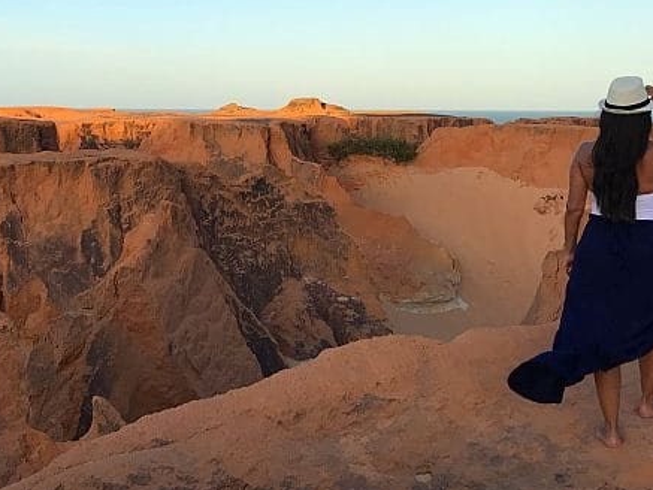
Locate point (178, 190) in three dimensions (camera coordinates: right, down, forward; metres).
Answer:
(-2.13, -0.78, 12.33)

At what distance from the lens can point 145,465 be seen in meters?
3.62

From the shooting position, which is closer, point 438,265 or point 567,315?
point 567,315

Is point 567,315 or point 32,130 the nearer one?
point 567,315

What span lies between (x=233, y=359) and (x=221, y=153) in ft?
32.3

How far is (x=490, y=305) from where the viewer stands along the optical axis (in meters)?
17.6

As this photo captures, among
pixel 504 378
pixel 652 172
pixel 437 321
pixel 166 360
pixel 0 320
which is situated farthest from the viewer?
pixel 437 321

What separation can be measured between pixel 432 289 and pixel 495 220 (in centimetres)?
459

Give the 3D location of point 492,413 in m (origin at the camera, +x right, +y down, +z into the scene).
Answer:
(0.75, 0.77, 4.16)

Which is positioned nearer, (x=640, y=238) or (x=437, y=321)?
(x=640, y=238)

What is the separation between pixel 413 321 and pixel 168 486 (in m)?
12.7

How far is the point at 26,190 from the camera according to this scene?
11.1m

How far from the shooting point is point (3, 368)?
221 inches

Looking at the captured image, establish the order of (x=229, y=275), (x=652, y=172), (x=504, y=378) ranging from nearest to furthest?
(x=652, y=172)
(x=504, y=378)
(x=229, y=275)

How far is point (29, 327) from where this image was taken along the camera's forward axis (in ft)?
33.1

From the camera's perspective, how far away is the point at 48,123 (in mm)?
20480

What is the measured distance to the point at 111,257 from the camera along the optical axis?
11.0 metres

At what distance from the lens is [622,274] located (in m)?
3.67

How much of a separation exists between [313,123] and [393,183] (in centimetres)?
356

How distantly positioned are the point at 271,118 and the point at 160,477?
24.5 m

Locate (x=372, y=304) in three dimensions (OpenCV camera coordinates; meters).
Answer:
(0.76, 0.99, 14.97)

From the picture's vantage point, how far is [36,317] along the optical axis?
1026cm

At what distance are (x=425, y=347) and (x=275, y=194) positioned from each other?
996 centimetres
